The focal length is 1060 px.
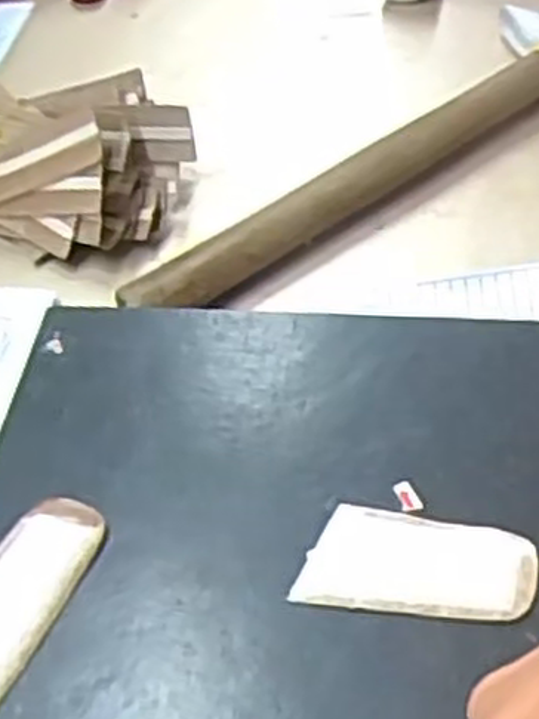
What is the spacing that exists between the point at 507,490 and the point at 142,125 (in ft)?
0.74

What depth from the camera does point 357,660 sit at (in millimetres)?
303

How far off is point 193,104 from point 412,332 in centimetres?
24.2

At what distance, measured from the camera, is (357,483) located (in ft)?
1.12

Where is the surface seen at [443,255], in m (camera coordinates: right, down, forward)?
(0.071, -0.042, 0.424)

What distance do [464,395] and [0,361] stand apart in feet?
0.59

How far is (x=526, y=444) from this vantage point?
0.34m

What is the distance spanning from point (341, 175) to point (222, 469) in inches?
6.01

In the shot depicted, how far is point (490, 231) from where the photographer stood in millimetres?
432

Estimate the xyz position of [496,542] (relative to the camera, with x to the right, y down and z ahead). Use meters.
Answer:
(0.069, 0.055, 0.317)

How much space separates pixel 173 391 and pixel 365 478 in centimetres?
7.7

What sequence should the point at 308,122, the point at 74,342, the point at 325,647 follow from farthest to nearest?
the point at 308,122 → the point at 74,342 → the point at 325,647

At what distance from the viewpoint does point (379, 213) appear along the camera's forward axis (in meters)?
0.45

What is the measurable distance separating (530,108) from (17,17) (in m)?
0.29

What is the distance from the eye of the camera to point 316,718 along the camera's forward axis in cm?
29.6

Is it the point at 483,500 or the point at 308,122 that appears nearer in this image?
the point at 483,500

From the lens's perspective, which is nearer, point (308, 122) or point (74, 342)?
point (74, 342)

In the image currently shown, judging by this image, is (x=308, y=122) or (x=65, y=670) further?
(x=308, y=122)

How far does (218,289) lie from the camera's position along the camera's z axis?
0.42 metres

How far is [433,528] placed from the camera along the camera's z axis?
324 mm

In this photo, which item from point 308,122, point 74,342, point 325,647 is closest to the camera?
point 325,647

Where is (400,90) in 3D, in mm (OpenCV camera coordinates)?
(69, -141, 552)

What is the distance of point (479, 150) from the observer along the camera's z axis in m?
0.46
